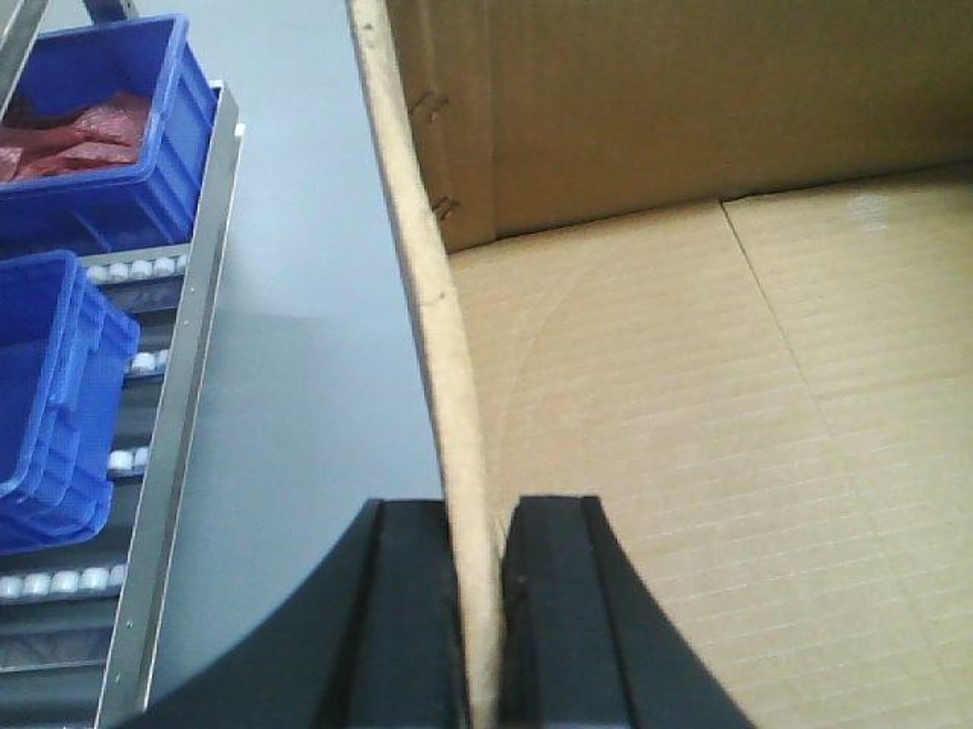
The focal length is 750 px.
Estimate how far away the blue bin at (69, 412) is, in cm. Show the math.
True size: about 37.6 cm
Edge pixels: (69, 252), (69, 542)
Size in the image = 542 - 252 = 290 px
Depth = focal length * true size / size in the image = 750 * 37.6 / 290 = 97.2 cm
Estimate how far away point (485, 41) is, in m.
0.249
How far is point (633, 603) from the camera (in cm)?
8.5
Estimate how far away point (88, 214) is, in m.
1.030
